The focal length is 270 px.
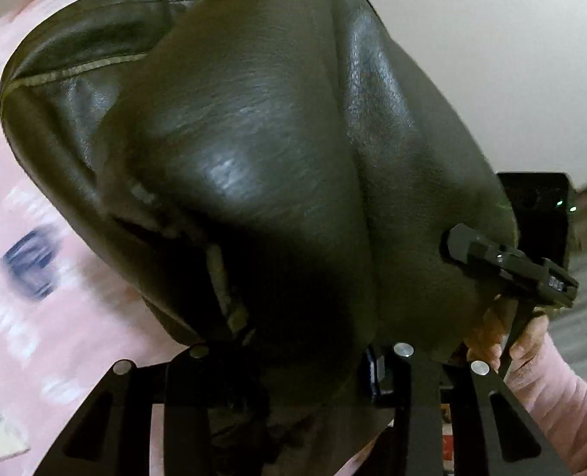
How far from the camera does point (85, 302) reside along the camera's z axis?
0.304m

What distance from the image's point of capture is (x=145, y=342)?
337 mm

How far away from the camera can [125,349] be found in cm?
31.7

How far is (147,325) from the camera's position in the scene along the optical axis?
34.9 cm

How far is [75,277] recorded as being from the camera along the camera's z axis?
30.6cm

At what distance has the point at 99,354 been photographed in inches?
11.41

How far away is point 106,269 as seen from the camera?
34.0 cm

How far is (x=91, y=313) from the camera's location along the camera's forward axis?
0.305 meters

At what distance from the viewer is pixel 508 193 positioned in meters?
0.229
